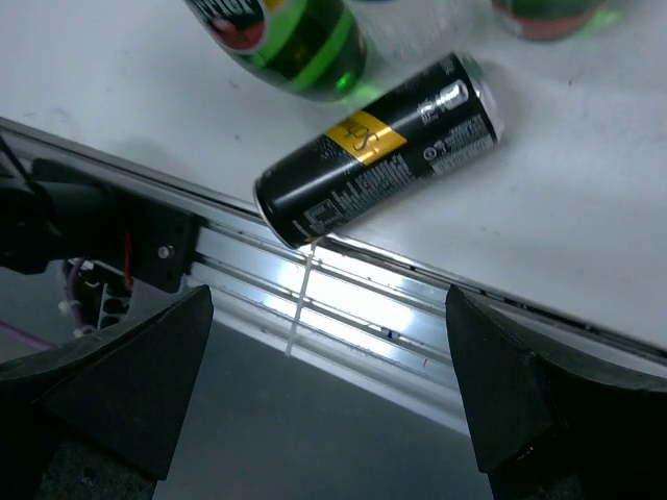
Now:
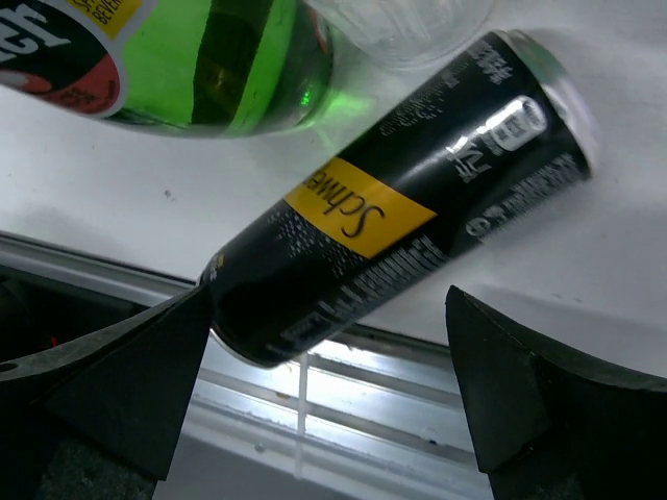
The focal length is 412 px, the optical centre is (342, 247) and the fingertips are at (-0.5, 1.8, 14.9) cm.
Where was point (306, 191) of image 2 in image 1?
[336, 126]
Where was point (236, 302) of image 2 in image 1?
[279, 189]
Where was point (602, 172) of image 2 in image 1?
[505, 143]
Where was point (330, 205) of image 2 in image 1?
[349, 132]
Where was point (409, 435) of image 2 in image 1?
[374, 325]
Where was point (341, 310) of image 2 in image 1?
[344, 201]
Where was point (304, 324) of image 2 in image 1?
[320, 207]
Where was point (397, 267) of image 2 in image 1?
[381, 173]
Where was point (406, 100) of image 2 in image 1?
[402, 83]
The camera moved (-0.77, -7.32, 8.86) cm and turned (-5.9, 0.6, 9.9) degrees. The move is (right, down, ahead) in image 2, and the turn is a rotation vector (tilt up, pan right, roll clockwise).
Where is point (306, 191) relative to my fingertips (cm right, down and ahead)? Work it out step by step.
Same point in image 1: (336, 126)
Lens distortion: small
With the camera's turn undone = (336, 126) rotated by (5.9, -0.6, -9.9) degrees = (306, 82)
Shift in y = 82 - 191 = -109 px
Pixels from centre = 82 - 247 = -165 px
Depth = (focal length · move down - pixels from centre · move ahead) / shift = (412 · (-7.32) - (-165) · 8.86) / (-109) = (-3015.84 - (-1461.9)) / (-109) = -1553.94 / (-109) = 14.3 cm
Right of the camera = (x - centre x) · depth / focal length = (306 - 342) · 14.3 / 412 = -1.2 cm
Down from the camera = (y - centre y) · depth / focal length = (191 - 247) · 14.3 / 412 = -1.9 cm
From the fingertips = (right, down, depth) - fingertips = (-1.2, -1.9, 14.3) - (-0.5, 1.8, 14.9) = (-0.7, -3.7, -0.6) cm
Would the fingertips close on that exact spot? no
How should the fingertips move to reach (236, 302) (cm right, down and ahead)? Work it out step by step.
Same point in image 1: (279, 189)
Lens distortion: small
With the camera's turn undone = (279, 189) rotated by (5.9, -0.6, -9.9) degrees = (260, 157)
Shift in y = 157 - 302 = -145 px
Pixels from centre = 157 - 247 = -90 px
Depth = (focal length · move down - pixels from centre · move ahead) / shift = (412 · (-7.32) - (-90) · 8.86) / (-145) = (-3015.84 - (-797.4)) / (-145) = -2218.44 / (-145) = 15.3 cm
Right of the camera = (x - centre x) · depth / focal length = (236 - 342) · 15.3 / 412 = -3.9 cm
Down from the camera = (y - centre y) · depth / focal length = (302 - 247) · 15.3 / 412 = 2.0 cm
From the fingertips = (right, down, depth) - fingertips = (-3.9, 2.0, 15.3) - (-0.5, 1.8, 14.9) = (-3.4, 0.2, 0.4) cm
Would the fingertips close on that exact spot? maybe
